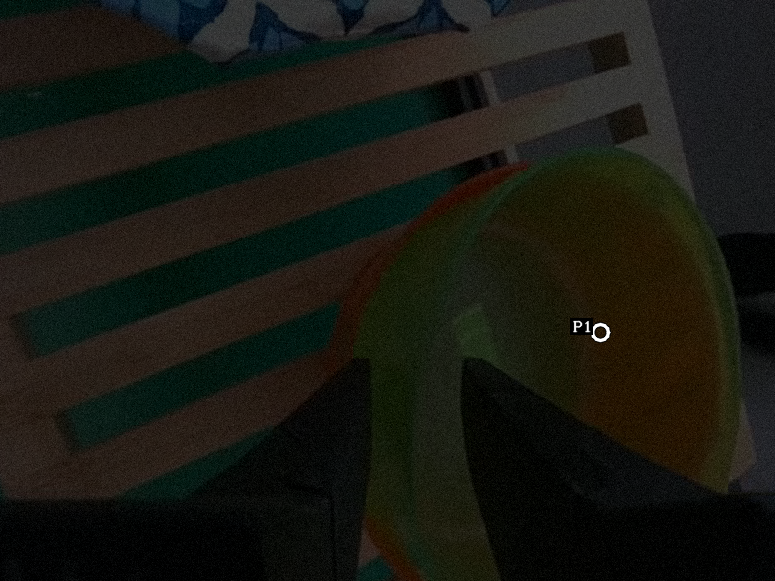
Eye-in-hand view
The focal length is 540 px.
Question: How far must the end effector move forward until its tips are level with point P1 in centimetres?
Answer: 6.5

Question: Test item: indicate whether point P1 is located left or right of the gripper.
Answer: right

